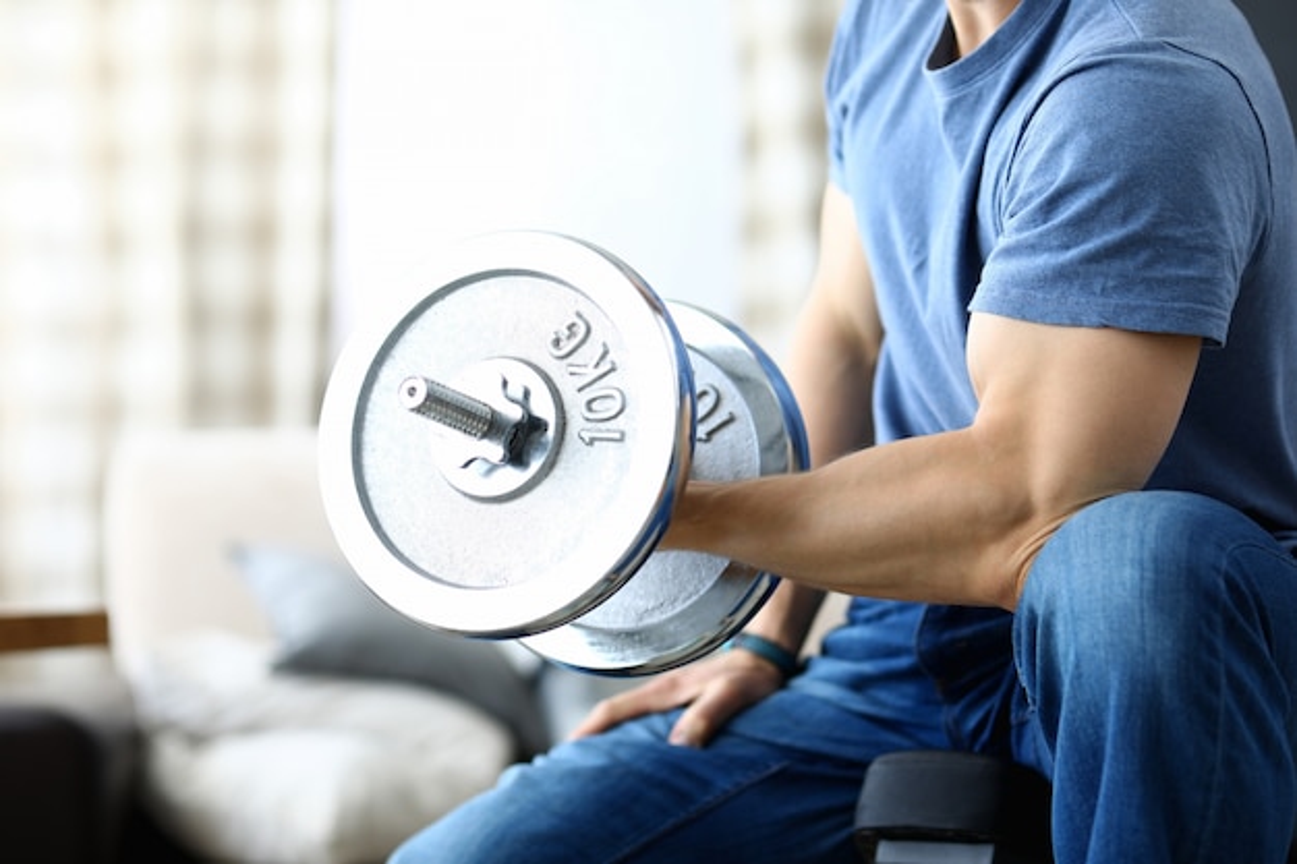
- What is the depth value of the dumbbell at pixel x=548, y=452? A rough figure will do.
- 4 feet, roughly.
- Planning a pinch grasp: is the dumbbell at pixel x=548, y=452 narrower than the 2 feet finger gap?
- Yes.
